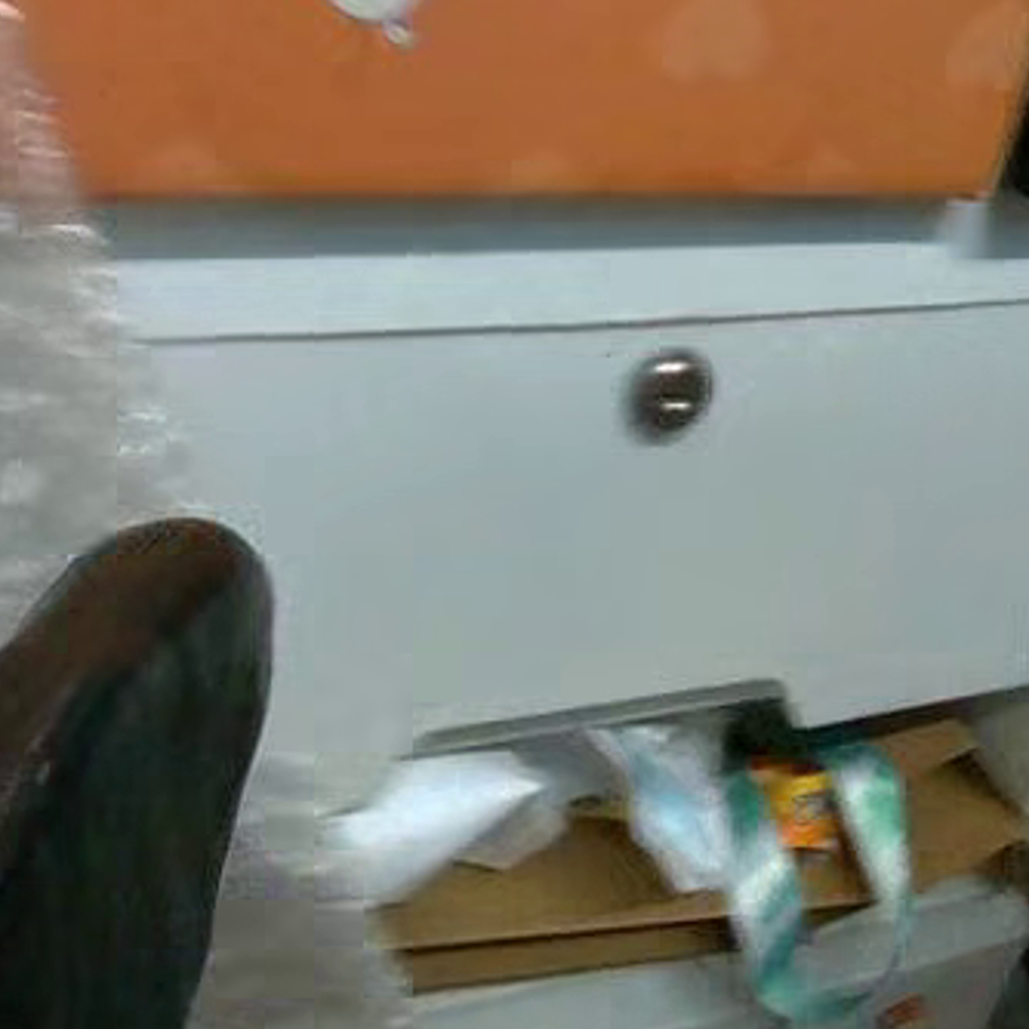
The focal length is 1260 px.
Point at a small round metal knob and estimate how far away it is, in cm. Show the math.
Location: (676, 383)
Endpoints: (630, 394), (710, 394)
Size in the image = 710 − 630 = 80 px
True size ≈ 1.9 cm
Depth = focal length × true size / size in the image = 1260 × 1.9 / 80 = 29.9 cm
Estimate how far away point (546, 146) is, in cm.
23.6
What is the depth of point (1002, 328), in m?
0.307
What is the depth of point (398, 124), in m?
0.224
